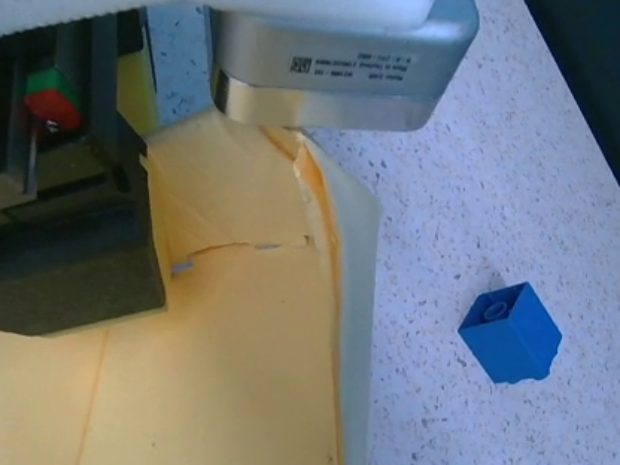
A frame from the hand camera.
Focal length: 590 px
| required jaw opening for the blue cube at pixel (508, 333) | 1.7in. |
| which nearer the blue cube at pixel (508, 333) or the paper box at pixel (233, 392) | The paper box. |
